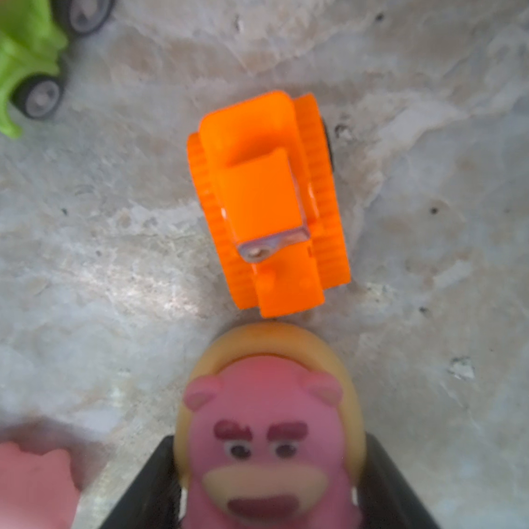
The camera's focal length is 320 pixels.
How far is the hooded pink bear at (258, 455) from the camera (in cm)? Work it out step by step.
True size ~ 3.5 cm
Edges: (189, 455), (343, 455)
Apparent size = 343 - 189 = 154 px
Distance = focal length * true size / apparent size = 320 * 3.5 / 154 = 7.3 cm
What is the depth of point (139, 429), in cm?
10.9
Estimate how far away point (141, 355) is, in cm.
10.0
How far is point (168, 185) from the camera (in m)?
0.08
